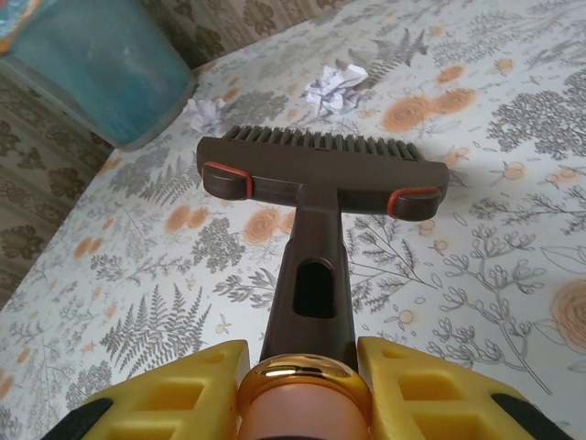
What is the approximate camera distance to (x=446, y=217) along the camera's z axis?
252mm

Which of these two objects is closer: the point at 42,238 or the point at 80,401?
the point at 80,401

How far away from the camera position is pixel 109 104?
1.930ft

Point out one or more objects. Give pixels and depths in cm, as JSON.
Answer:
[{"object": "teal bin", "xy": [92, 64], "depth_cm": 53.8}, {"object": "white scrap", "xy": [337, 87], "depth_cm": 36.8}, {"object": "dark brown brush", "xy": [320, 165], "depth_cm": 19.0}]

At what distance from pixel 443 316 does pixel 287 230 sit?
15.9 centimetres

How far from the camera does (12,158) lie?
26.08 inches

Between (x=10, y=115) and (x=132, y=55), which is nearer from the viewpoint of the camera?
(x=132, y=55)

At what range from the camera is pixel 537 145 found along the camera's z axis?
0.805 feet

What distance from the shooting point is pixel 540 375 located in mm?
176

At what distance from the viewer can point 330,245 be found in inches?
4.84

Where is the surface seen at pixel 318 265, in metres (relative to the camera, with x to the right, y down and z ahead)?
(0.007, 0.014, 0.114)

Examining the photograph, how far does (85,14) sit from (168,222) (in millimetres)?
328

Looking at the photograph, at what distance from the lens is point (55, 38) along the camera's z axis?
49.9 cm

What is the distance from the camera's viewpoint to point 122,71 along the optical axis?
0.56 meters

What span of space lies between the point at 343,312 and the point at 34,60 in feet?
2.06

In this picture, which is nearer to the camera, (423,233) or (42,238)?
(423,233)

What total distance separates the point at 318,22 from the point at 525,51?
1.116 ft

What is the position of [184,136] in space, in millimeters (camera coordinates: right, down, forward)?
(-181, -136, 581)
